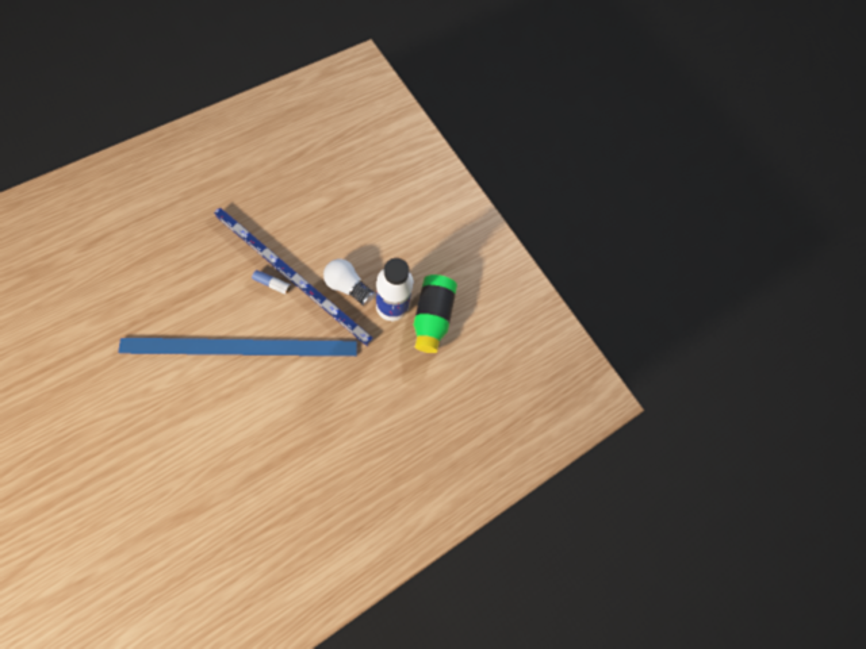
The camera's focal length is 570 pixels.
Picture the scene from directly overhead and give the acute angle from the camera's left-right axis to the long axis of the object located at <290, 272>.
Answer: ~40°
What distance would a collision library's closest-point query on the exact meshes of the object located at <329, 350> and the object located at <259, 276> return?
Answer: ~64 millimeters
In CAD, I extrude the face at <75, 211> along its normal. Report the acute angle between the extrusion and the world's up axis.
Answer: ~0°
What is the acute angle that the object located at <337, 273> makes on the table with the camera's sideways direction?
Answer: ~39°
